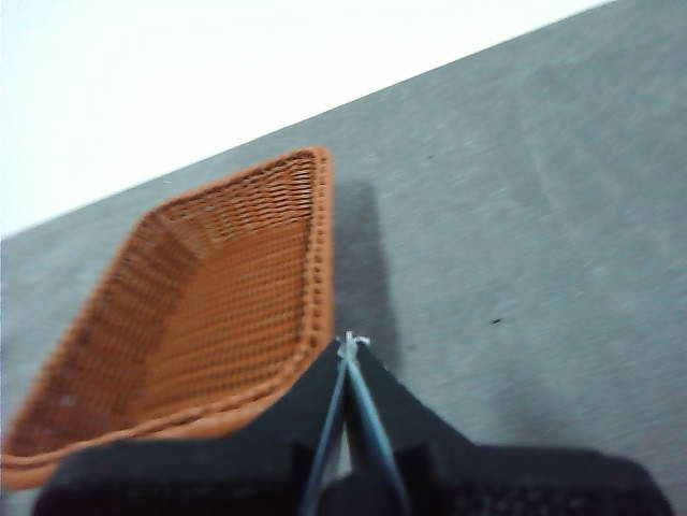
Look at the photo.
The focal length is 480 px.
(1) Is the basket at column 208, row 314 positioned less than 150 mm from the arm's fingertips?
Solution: no
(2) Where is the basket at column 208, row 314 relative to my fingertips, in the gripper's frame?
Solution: left: 111 mm / down: 107 mm / forward: 222 mm
